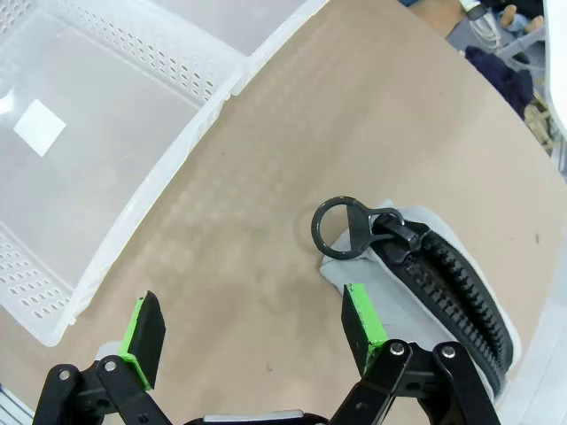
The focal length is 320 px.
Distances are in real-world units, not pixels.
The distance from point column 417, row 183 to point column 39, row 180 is 35 cm.
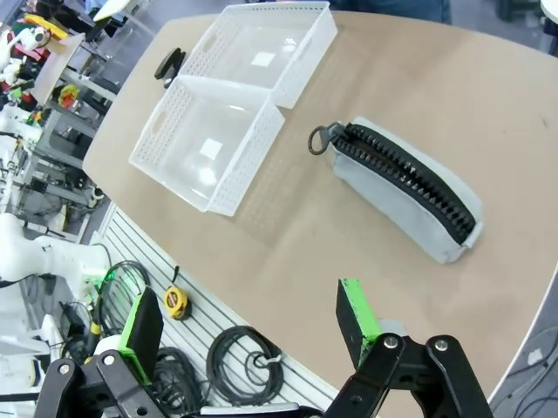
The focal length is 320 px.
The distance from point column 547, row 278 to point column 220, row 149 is 59 cm.
